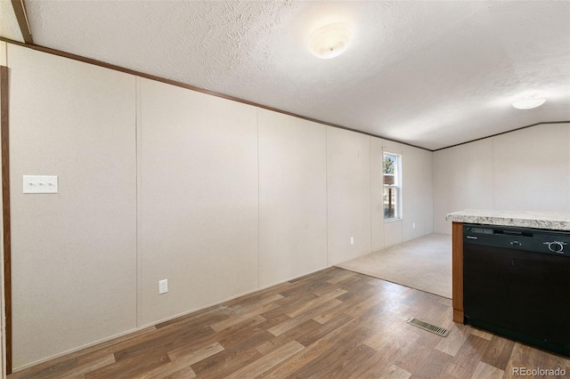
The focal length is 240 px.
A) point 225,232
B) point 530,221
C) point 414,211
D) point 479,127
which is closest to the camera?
point 530,221

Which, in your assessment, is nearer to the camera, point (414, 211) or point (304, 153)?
point (304, 153)

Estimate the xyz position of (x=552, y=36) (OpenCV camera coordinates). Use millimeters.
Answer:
(2369, -1352, 2150)

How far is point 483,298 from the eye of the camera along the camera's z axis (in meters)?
2.06

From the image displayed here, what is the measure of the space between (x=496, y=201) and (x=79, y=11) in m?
7.76

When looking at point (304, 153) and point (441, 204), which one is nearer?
point (304, 153)

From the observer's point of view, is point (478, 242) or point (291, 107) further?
point (291, 107)

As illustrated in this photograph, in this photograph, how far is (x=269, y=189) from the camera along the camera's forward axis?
3115 mm

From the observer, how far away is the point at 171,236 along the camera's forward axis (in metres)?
2.33

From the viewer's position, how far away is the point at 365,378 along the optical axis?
1.58 m

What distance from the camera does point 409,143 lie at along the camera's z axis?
230 inches

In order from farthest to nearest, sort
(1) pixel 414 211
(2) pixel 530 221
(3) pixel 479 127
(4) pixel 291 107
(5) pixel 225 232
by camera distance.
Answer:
(1) pixel 414 211
(3) pixel 479 127
(4) pixel 291 107
(5) pixel 225 232
(2) pixel 530 221

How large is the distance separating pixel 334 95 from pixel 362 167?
191cm

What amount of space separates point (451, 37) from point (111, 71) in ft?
9.49

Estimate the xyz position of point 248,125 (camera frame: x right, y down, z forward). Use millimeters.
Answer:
(-434, -766, 2922)

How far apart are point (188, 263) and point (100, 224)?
0.84 m

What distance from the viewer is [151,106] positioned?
225cm

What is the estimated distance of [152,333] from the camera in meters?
2.11

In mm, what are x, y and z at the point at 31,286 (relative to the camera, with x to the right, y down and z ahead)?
(-1816, 693, 1741)

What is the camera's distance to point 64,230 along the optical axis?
1.86m

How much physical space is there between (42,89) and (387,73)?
3.01 metres

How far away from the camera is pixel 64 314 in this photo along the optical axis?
185 cm

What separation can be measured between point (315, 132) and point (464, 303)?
106 inches
